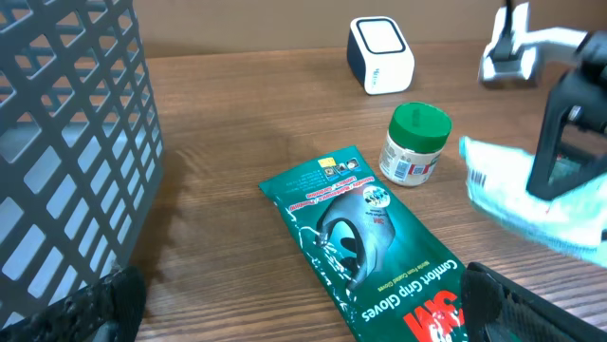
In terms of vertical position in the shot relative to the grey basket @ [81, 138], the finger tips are further down.
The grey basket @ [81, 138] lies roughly 18 cm from the fingertips.
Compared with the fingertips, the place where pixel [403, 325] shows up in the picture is lower.
